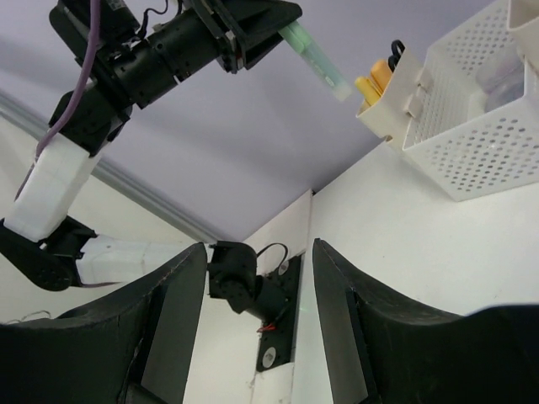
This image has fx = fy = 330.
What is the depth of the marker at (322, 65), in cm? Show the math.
True size ≈ 10.2 cm
Edge pixels: (287, 26), (349, 95)
Size in the image = sqrt((349 - 287)^2 + (95 - 26)^2) = 93 px
Depth = focal length * true size / size in the image = 330 * 10.2 / 93 = 36.2 cm
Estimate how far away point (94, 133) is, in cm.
36.6
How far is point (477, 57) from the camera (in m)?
0.430
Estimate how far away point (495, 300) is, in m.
0.288
